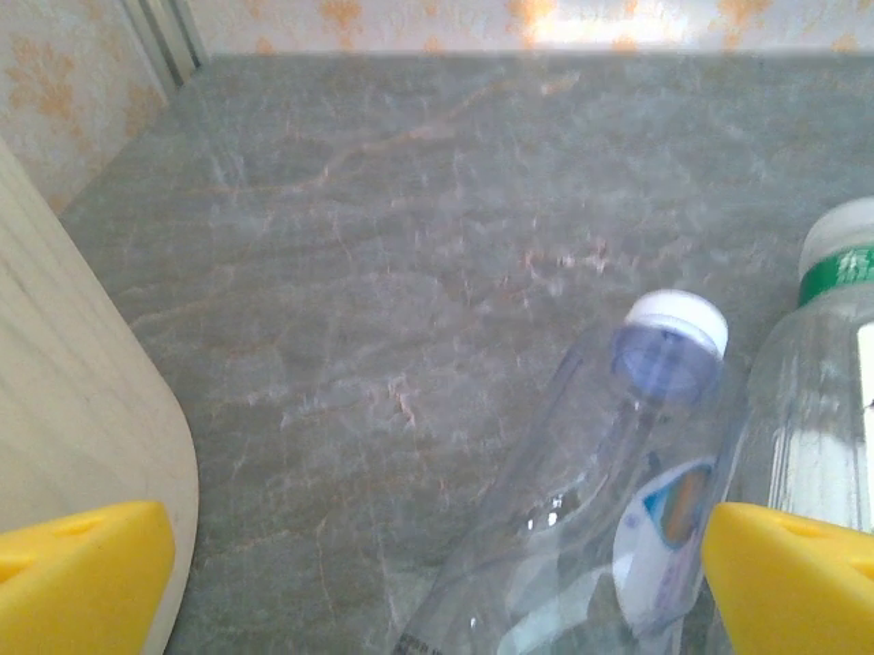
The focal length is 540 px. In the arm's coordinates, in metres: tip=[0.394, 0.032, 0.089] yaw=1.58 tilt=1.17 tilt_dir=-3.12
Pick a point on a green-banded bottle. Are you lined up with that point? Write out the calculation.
Green-banded bottle: pixel (833, 355)
Going straight down, the gripper lands at: (446, 581)
Error right in the image ≈ 0.101 m
Error up in the image ≈ 0.050 m
Image right, in the arm's axes = (cos(yaw), sin(yaw)) = (cos(1.58), sin(1.58)) = (-0.009, 1.000)
Image up, in the arm's axes = (-sin(yaw), cos(yaw)) = (-1.000, -0.009)
Move = error right · image right + error up · image up = 0.101 · (-0.009, 1.000) + 0.050 · (-1.000, -0.009) = (-0.051, 0.101) m
New position = tip + move = (0.394, 0.032) + (-0.051, 0.101) = (0.343, 0.133) m
Distance to move = √((-0.051)² + 0.101²) = 0.113 m
Lined up (within 0.02 m)? 0.113 ≥ 0.02, so no
